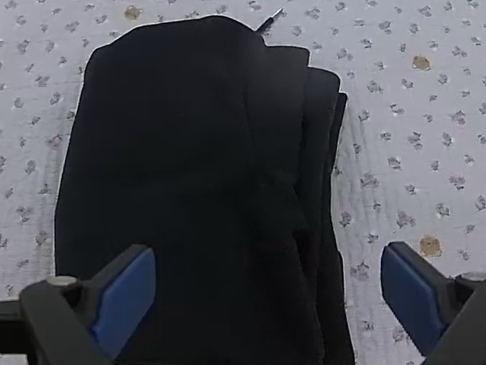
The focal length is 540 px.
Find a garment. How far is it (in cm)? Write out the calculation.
Pixel: (202, 142)
Edge pixels: (56, 204), (328, 194)
Size in pixels = √((328 − 56)² + (204 − 194)²) = 272 px
Real size ≈ 24.4 cm
Depth = focal length × real size / size in pixels = 540 × 24.4 / 272 = 48.4 cm
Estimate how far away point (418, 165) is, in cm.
56.5
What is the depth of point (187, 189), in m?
0.449
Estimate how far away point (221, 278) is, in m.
0.423
